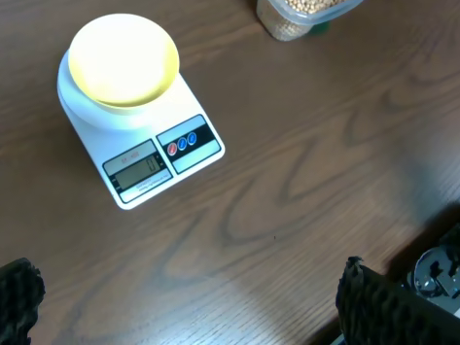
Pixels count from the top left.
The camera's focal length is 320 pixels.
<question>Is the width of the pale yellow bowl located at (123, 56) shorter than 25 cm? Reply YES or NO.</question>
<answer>YES.</answer>
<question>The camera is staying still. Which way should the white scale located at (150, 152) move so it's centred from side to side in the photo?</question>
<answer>right</answer>
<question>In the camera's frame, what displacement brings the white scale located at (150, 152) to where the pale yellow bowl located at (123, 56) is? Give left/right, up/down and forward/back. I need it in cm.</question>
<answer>left 3.3, up 11.5, back 0.0</answer>
